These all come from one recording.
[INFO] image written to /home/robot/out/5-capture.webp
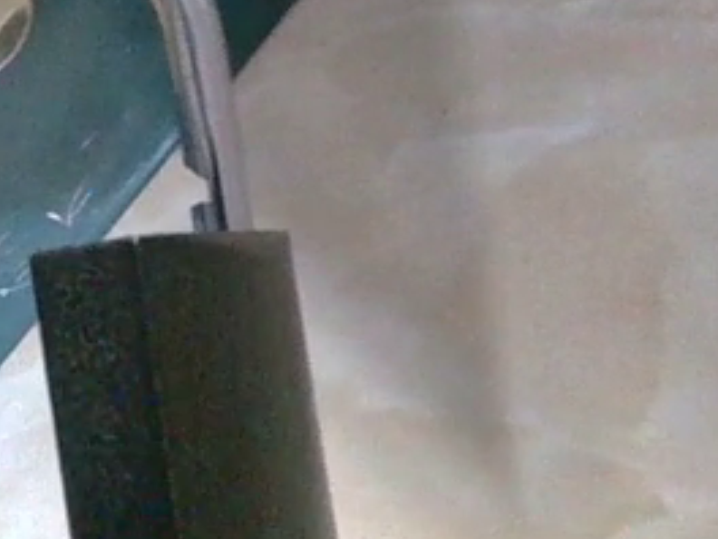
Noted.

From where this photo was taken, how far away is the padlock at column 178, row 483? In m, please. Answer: Around 0.064 m.
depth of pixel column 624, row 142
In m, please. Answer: Around 0.103 m.
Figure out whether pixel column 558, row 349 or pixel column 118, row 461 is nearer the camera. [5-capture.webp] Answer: Pixel column 118, row 461.
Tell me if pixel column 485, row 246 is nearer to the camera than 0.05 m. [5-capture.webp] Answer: No.
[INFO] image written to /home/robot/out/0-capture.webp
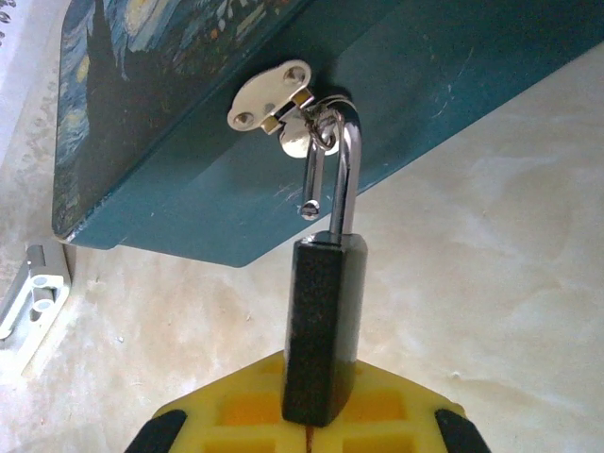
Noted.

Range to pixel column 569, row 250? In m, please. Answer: Around 0.096 m.
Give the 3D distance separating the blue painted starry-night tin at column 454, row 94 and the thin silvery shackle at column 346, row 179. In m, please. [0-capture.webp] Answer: Around 0.054 m.
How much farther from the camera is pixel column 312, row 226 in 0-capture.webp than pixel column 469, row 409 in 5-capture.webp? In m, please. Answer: 0.044 m.
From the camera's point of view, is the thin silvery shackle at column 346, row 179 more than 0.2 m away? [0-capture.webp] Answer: No.
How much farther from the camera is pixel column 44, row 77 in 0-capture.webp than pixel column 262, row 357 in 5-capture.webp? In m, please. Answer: 0.389 m.
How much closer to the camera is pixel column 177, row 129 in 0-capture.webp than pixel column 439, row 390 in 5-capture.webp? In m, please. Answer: 0.022 m.
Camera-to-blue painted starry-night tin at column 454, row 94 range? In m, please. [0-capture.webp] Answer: Around 0.105 m.
